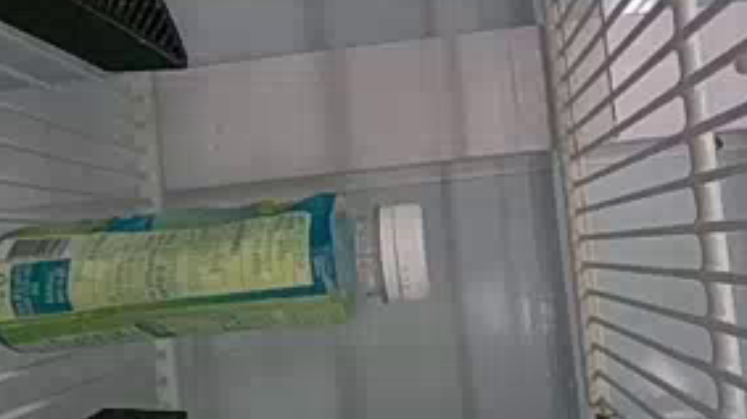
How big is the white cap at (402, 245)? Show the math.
Actual size ≈ 3.7 cm
Edge pixels: (398, 207), (408, 299)
Size in the image = √((408 - 398)² + (299 - 207)²) = 93 px
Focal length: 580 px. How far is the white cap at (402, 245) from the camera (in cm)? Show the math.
Depth = focal length · actual size / size in the image = 580 · 3.7 / 93 = 23.1 cm
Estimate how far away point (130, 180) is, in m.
0.39
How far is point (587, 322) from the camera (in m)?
0.36
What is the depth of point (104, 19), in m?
0.15
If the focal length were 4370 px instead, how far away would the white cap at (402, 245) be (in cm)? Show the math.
Depth = focal length · actual size / size in the image = 4370 · 3.7 / 93 = 173.9 cm
